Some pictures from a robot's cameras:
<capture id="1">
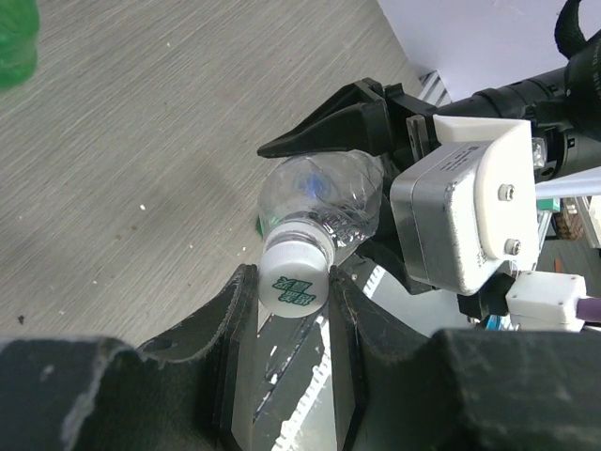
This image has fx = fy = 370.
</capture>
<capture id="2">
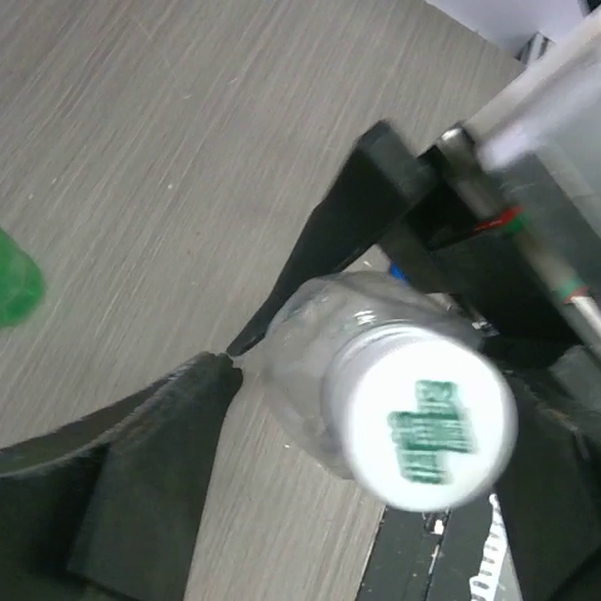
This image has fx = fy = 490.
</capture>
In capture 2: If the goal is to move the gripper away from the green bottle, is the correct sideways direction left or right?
right
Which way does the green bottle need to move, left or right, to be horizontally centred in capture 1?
right
